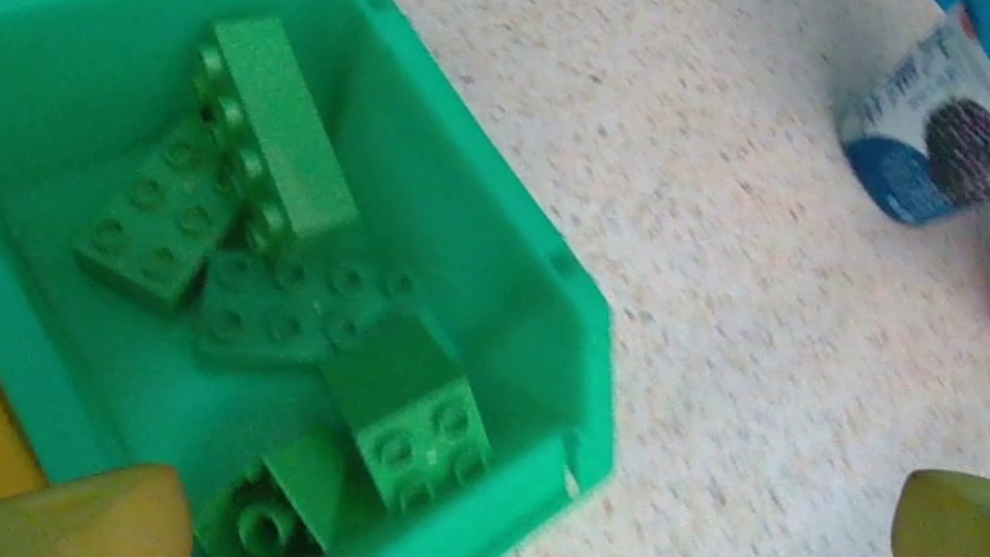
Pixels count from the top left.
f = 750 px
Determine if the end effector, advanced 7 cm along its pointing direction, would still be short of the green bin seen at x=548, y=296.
Yes.
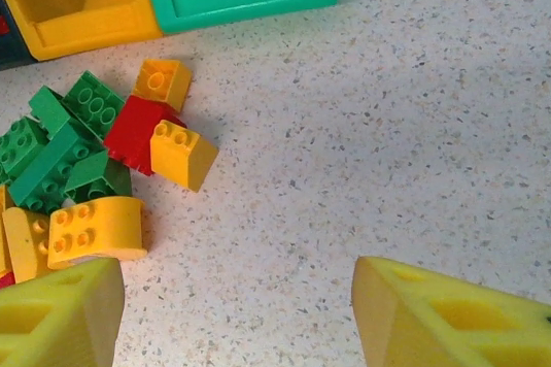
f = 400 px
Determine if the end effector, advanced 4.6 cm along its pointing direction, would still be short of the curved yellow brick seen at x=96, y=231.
Yes.
